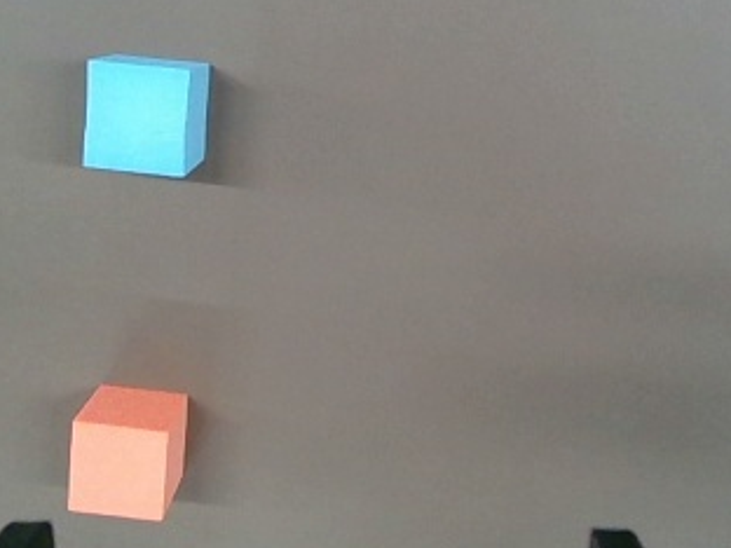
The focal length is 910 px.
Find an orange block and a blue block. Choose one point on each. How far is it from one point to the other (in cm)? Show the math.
Orange block: at (127, 427), depth ≈ 56.4 cm
Blue block: at (146, 104), depth ≈ 51.0 cm
Gap in the image plane ≈ 19.7 cm
Depth gap = 56.4 - 51.0 = 5.4 cm
Straight-line distance = √(gap in the image plane² + depth gap²) = √(19.7² + 5.4²) = 20.4 cm
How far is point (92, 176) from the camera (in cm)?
58.3
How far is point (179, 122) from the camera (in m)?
0.512
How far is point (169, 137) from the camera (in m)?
0.514
